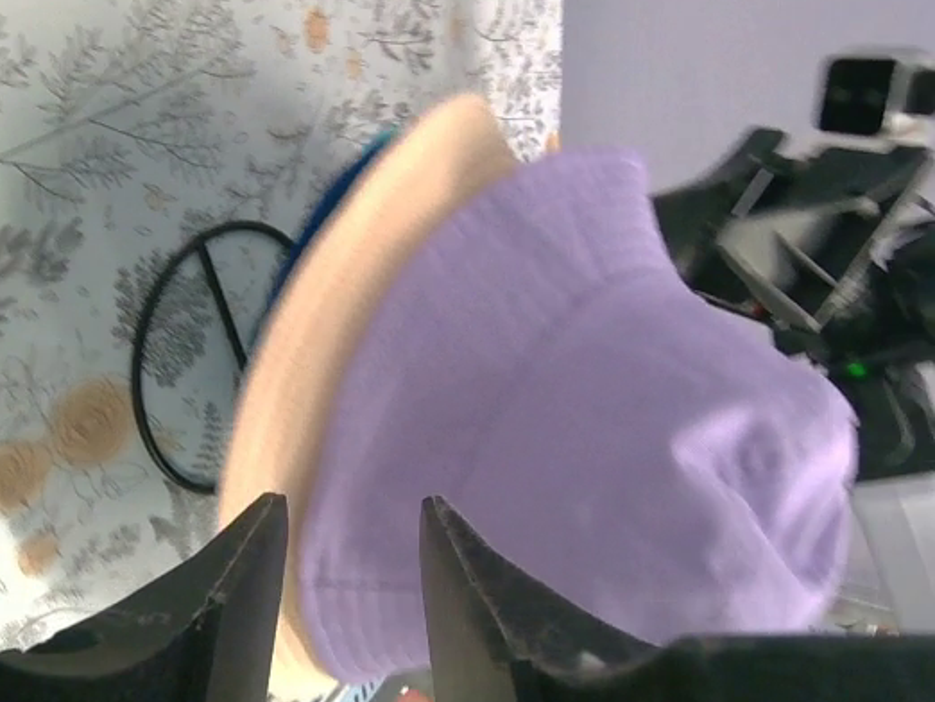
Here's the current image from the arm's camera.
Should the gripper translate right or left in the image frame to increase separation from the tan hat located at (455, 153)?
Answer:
left
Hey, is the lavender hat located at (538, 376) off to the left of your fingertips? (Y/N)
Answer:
N
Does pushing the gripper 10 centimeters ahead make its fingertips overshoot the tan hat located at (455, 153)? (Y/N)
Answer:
N
